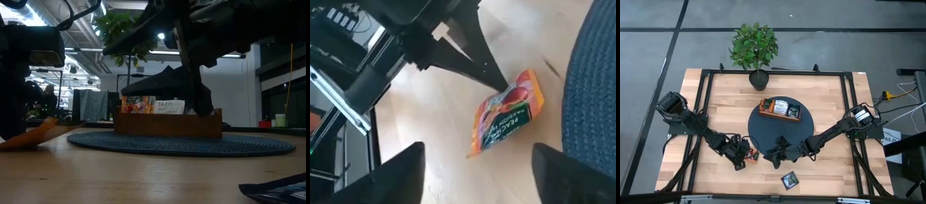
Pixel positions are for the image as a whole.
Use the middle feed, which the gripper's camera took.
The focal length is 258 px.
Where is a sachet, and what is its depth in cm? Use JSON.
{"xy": [506, 119], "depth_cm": 19.1}
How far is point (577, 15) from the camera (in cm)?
20.1
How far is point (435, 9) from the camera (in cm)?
18.3
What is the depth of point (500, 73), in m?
0.218
